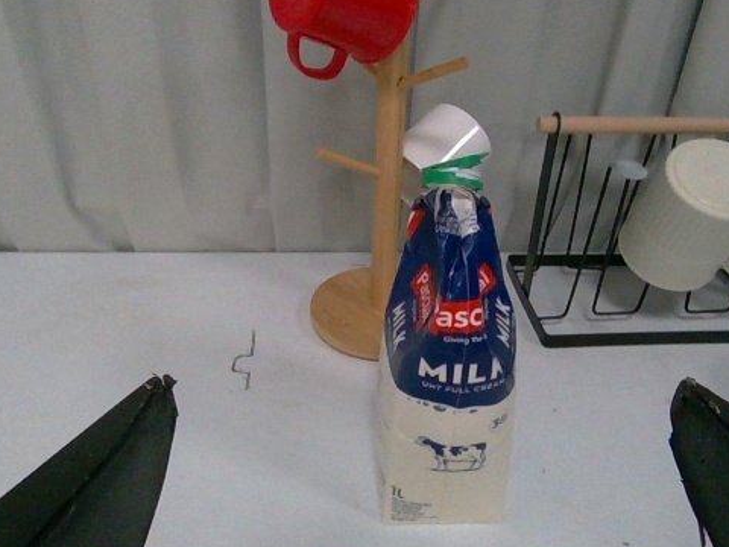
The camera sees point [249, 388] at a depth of 46.6 cm.
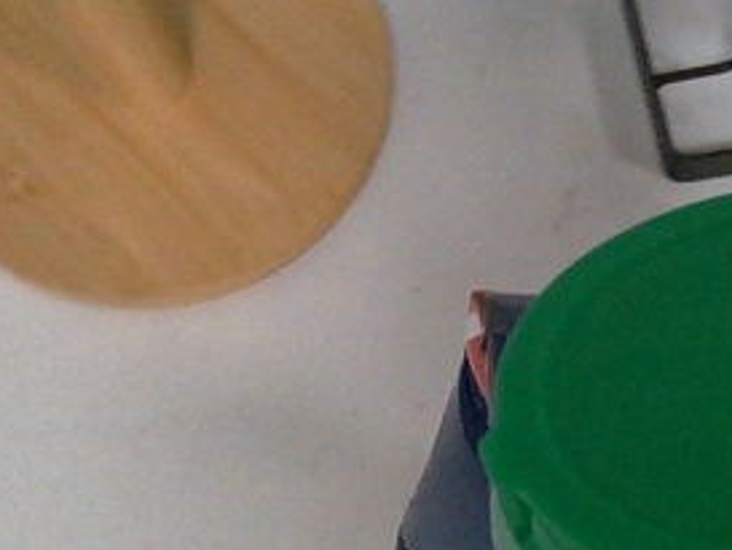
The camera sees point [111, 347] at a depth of 28.9 cm.
